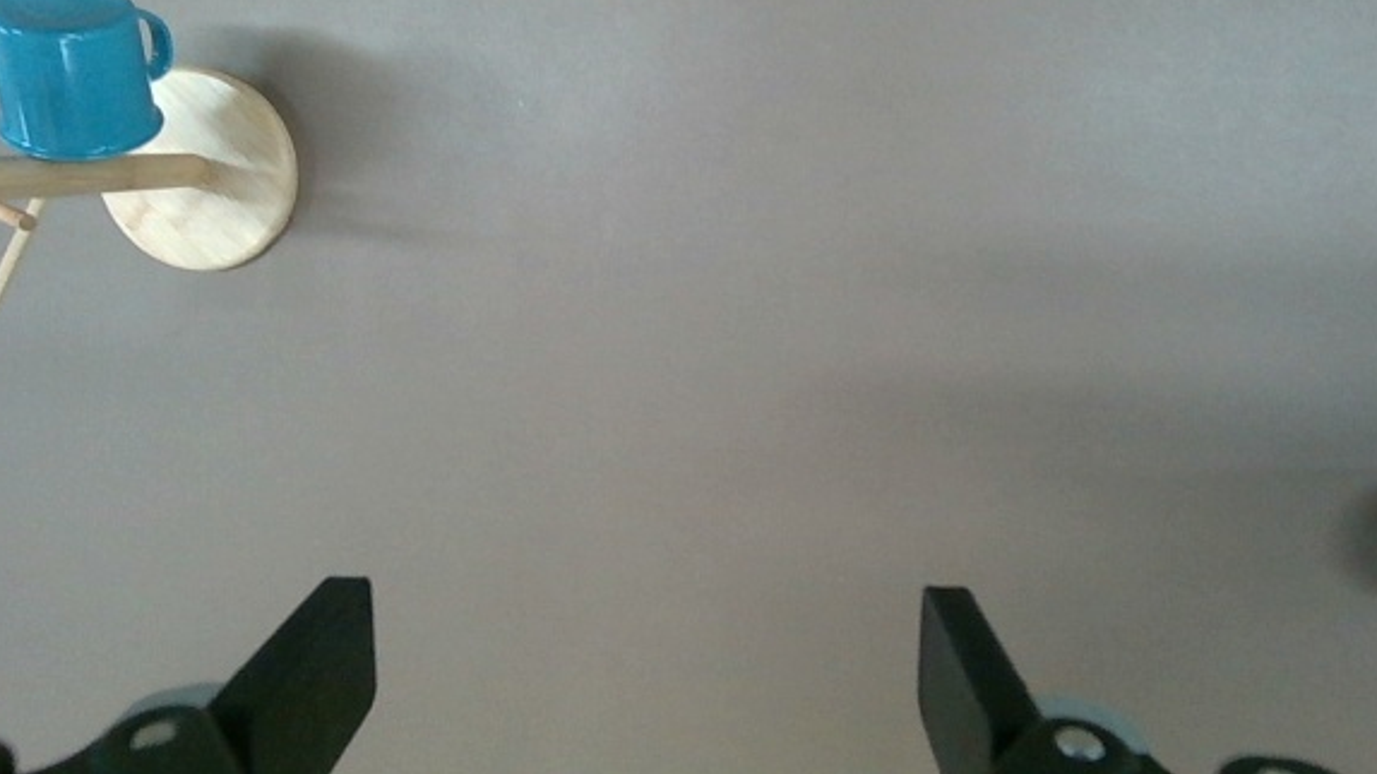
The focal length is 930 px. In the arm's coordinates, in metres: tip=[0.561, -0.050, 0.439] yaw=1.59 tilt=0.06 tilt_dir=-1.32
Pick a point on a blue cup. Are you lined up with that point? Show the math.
Blue cup: pixel (70, 66)
Spot straight below the gripper: (728, 314)
Offset right in the image ~ -0.312 m
Offset up in the image ~ 0.145 m
Image right, in the arm's axes = (cos(yaw), sin(yaw)) = (cos(1.59), sin(1.59)) = (-0.019, 1.000)
Image up, in the arm's axes = (-sin(yaw), cos(yaw)) = (-1.000, -0.019)
Move = offset right * image right + offset up * image up = -0.312 * (-0.019, 1.000) + 0.145 * (-1.000, -0.019) = (-0.139, -0.315) m
Target = tip + move = (0.561, -0.050) + (-0.139, -0.315) = (0.422, -0.365) m
Distance to move = sqrt((-0.139)**2 + (-0.315)**2) = 0.344 m
Lined up (within 0.02 m)? 0.344 >= 0.02, so no
